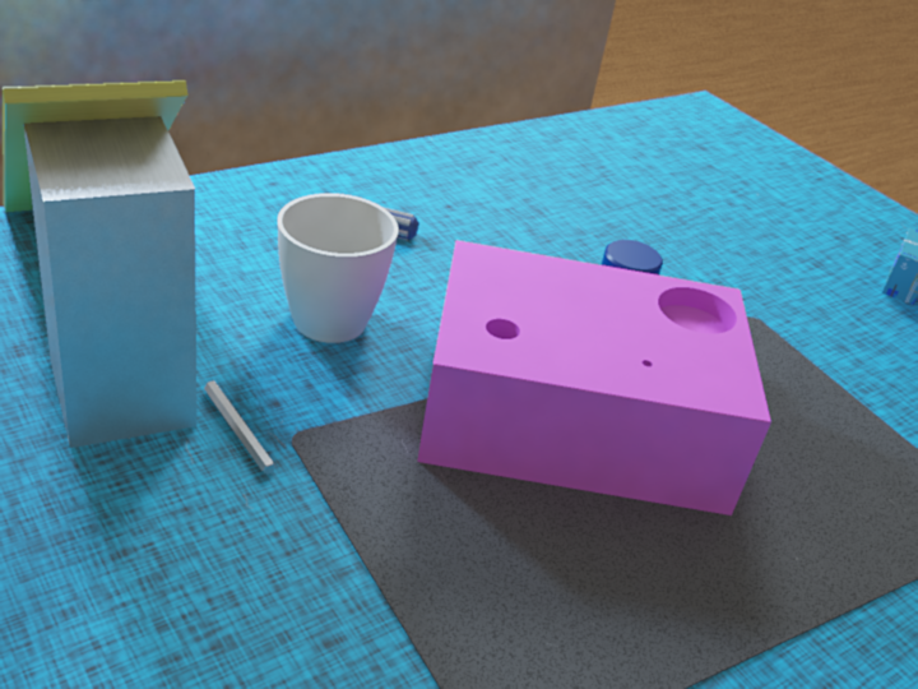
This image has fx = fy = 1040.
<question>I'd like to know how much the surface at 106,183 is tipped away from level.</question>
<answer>0°</answer>
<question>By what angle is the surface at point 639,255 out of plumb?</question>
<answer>90°</answer>
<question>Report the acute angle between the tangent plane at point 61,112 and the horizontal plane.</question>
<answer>41°</answer>
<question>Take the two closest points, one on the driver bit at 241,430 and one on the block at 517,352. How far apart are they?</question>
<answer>7.6 cm</answer>
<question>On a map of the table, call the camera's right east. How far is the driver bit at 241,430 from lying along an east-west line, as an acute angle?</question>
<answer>55°</answer>
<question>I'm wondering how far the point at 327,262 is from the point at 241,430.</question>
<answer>10.7 cm</answer>
